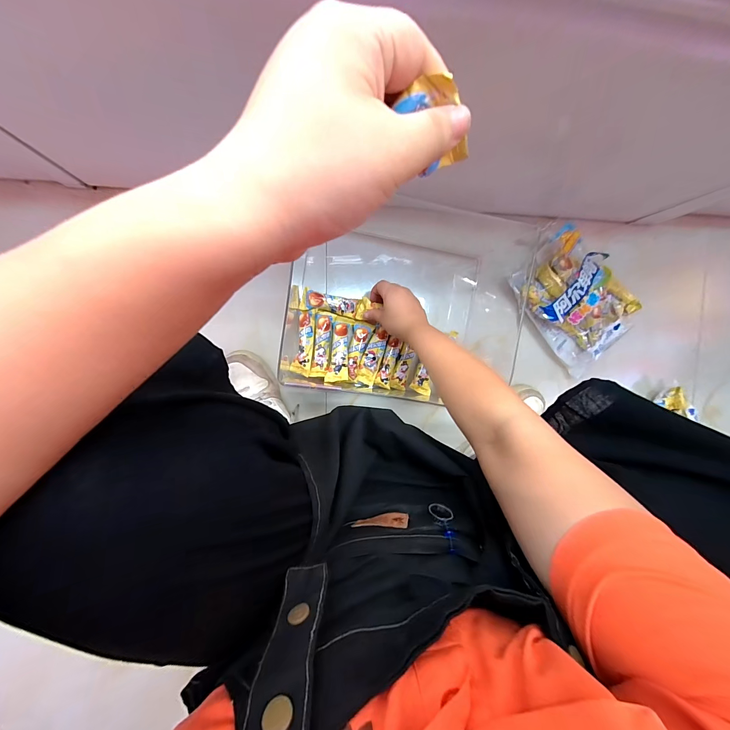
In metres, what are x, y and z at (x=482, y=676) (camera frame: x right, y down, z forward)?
(0.065, 0.171, 0.173)

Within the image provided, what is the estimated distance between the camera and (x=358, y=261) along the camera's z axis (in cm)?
55.3

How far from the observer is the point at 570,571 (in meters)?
0.201

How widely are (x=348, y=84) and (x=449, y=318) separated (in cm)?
52.2

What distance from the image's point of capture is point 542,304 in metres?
0.566

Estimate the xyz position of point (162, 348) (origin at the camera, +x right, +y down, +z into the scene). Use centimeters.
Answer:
(-8.2, -0.7, 12.8)

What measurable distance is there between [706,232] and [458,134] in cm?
78.2

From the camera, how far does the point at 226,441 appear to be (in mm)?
253

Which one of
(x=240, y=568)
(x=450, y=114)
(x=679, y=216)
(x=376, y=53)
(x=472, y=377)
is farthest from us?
(x=679, y=216)

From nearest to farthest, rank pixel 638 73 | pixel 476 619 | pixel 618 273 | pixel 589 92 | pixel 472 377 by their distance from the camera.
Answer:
pixel 476 619
pixel 472 377
pixel 638 73
pixel 589 92
pixel 618 273

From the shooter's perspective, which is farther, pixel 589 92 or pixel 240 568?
pixel 589 92

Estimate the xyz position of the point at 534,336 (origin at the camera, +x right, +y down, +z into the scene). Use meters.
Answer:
(0.322, -0.055, 0.599)

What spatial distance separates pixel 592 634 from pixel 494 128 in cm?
77.2

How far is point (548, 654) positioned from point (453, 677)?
5.3 centimetres

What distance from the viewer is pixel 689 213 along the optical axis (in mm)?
585

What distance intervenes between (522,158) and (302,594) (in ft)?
2.591

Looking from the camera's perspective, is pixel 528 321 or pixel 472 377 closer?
pixel 472 377

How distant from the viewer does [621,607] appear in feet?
0.565

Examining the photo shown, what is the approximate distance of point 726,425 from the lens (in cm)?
85.8

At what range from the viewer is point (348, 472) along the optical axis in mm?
350

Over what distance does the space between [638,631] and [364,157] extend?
0.257 m

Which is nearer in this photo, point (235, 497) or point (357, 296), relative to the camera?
point (235, 497)

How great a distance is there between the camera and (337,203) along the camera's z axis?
11.1 centimetres
